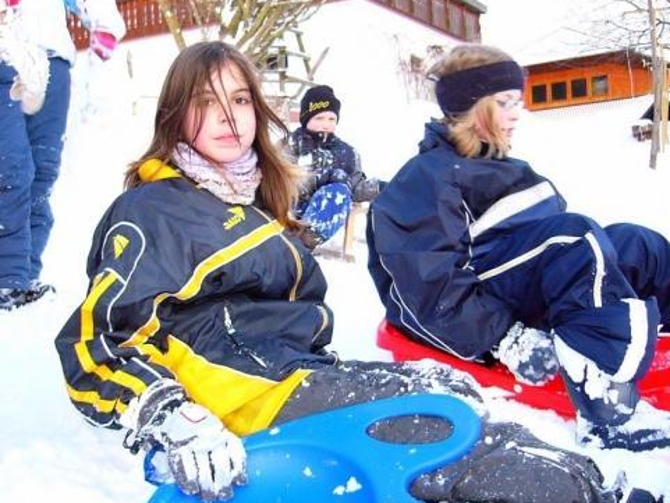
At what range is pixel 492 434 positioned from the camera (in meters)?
1.15

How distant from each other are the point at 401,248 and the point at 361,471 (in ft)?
2.90

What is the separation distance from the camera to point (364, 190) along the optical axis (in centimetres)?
461

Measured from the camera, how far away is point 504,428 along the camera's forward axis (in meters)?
1.17

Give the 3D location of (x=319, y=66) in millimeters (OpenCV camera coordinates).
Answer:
(-249, -2942, 11231)

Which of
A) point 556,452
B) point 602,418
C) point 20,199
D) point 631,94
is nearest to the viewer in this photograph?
point 556,452

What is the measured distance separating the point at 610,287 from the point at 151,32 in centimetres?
1226

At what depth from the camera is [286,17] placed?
7.82 metres

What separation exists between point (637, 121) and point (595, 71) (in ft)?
25.0

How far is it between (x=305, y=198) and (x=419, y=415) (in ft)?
10.0

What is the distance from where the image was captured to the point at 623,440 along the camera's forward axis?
5.22 ft

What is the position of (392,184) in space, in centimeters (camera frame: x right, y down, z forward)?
(16, -19, 200)

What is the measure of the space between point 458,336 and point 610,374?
38cm

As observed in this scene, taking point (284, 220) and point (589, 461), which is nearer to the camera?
point (589, 461)

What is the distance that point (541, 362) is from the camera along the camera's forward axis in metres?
1.75

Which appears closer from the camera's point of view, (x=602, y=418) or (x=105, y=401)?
(x=105, y=401)

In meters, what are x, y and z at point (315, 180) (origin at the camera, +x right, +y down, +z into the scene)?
(-0.12, -0.43, 4.31)

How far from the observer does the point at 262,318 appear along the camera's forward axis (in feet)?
4.78

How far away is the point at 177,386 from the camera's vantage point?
3.79ft

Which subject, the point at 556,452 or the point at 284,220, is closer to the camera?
the point at 556,452

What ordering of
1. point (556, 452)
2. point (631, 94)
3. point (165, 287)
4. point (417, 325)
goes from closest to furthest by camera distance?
point (556, 452) < point (165, 287) < point (417, 325) < point (631, 94)

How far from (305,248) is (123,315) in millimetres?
549

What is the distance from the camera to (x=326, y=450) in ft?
3.70
